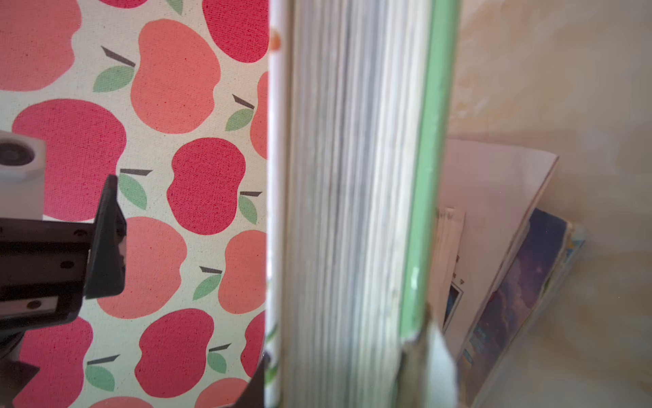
distance camera the surface at (x=222, y=334)
(in centimetres)
51.4
How far would I have to move to get from the surface at (x=222, y=334) to the surface at (x=136, y=105) in a straight line (centimetres)?
46.4
Does the surface at (x=524, y=192) or the surface at (x=136, y=105) sit farther from the camera?
surface at (x=136, y=105)
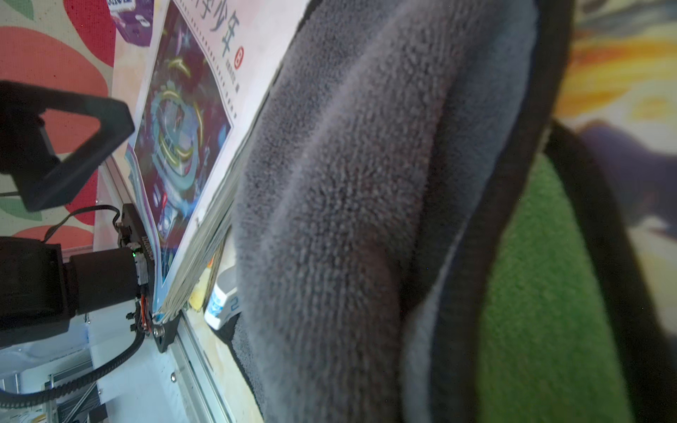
distance camera the surface at (x=537, y=211)
(in centimetres)
6.6
How far would I have to move to get from the surface at (x=537, y=211) to the surface at (x=529, y=402) in a straight line (centimetres)?
4.7
Does the surface at (x=221, y=348) or the surface at (x=175, y=395) sit farther from the camera?
surface at (x=175, y=395)
